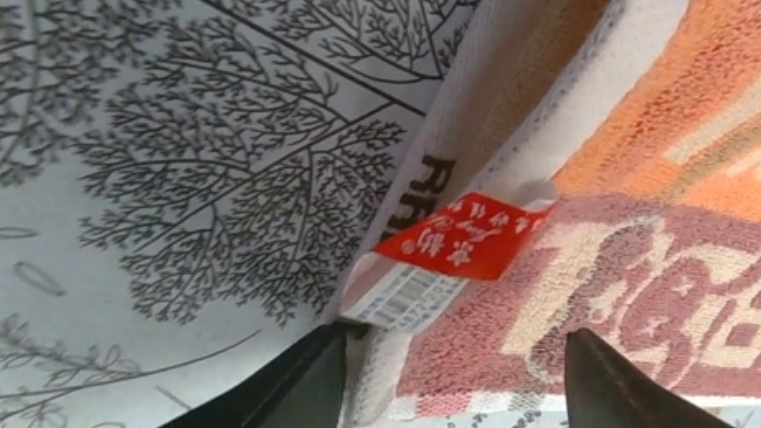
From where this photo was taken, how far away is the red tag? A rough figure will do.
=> around 125 mm
